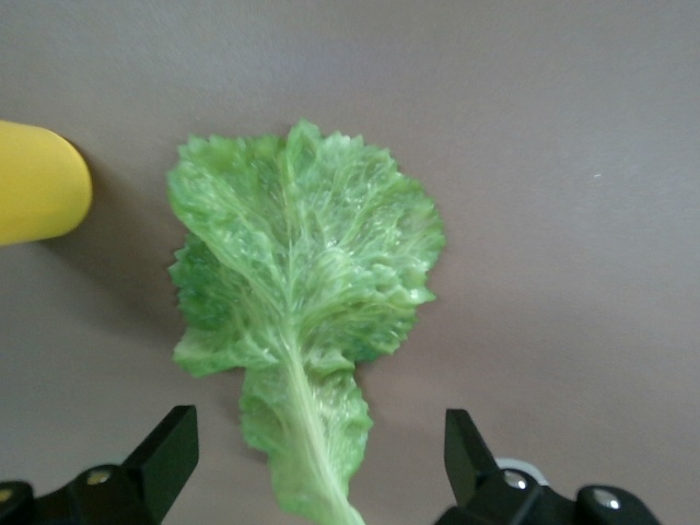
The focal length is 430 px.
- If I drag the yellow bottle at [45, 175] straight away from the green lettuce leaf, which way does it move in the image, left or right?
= left
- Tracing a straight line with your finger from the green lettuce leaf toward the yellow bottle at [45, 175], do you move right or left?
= left
